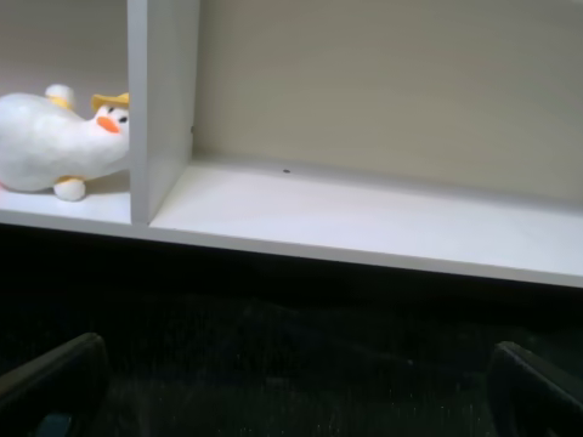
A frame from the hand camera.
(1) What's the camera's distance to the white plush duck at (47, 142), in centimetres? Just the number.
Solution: 32.0
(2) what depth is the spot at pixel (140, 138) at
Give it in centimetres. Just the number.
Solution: 29.1
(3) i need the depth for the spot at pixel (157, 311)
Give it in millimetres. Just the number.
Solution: 358
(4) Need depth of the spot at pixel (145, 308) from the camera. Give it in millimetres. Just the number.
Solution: 358
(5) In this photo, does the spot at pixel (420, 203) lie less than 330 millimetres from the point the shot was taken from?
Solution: nope
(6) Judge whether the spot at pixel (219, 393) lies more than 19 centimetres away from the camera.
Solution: yep
